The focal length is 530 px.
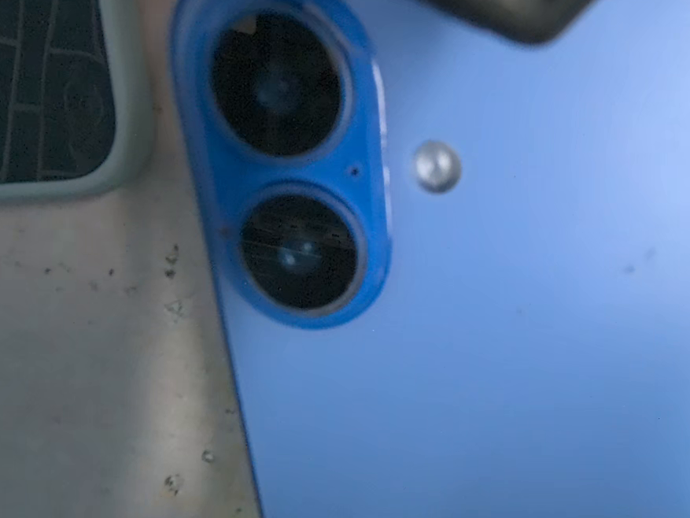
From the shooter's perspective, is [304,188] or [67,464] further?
[67,464]

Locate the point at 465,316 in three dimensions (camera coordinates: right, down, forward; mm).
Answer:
(15, 7, 61)

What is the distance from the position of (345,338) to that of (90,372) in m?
0.09

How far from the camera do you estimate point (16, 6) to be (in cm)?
11.8

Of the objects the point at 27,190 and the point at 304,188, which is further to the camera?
the point at 27,190

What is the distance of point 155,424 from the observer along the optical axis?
0.451ft

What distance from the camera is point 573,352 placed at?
60 millimetres

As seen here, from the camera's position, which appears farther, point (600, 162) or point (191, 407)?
point (191, 407)

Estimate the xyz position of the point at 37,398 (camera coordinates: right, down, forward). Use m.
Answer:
(-0.066, 0.030, 0.143)

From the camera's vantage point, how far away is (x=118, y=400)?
13.9cm

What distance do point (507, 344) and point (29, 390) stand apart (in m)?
0.12

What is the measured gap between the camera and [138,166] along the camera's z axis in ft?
0.41

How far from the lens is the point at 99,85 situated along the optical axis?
0.384ft

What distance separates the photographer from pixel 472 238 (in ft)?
0.19

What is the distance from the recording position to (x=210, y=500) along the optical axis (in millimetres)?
138

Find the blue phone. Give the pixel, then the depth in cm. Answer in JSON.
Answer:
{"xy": [485, 323], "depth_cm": 6.1}

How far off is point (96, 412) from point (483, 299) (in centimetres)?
11.0
